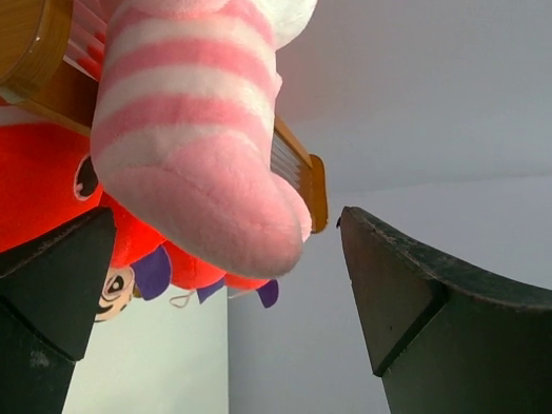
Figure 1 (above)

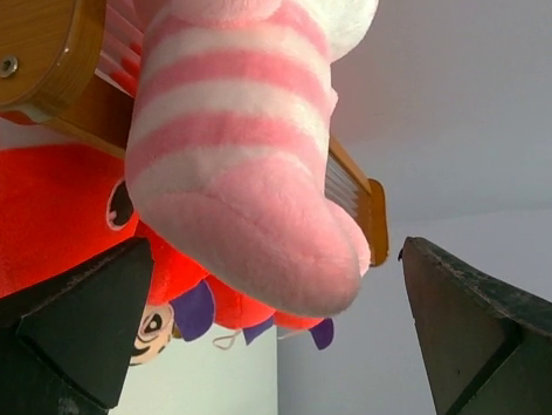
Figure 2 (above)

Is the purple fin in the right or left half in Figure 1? left
